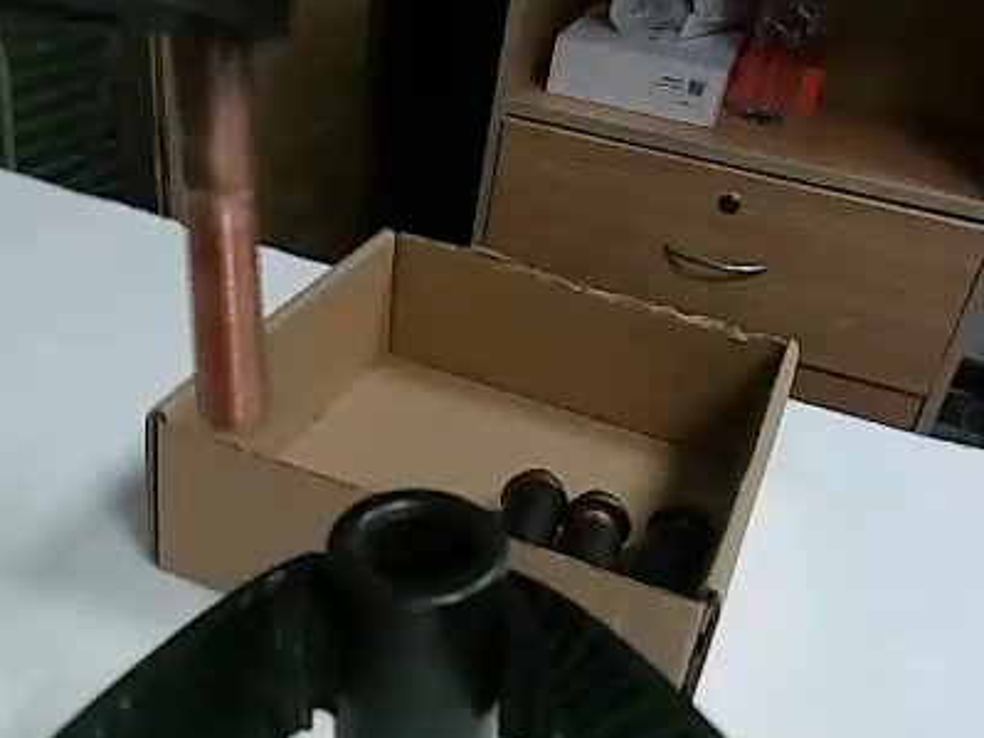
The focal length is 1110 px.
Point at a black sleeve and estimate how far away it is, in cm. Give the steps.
Position in the image: (420, 682)
Opposite edges: (341, 661), (501, 661)
Apparent size = 501 − 341 = 160 px
Actual size ≈ 1.8 cm
Depth = focal length × actual size ÷ apparent size = 1110 × 1.8 ÷ 160 = 12.5 cm
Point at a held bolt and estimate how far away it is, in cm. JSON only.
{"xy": [215, 211], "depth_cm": 14.7}
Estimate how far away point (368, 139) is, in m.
1.65
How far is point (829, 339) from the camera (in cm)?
117.5
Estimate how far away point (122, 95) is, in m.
1.24
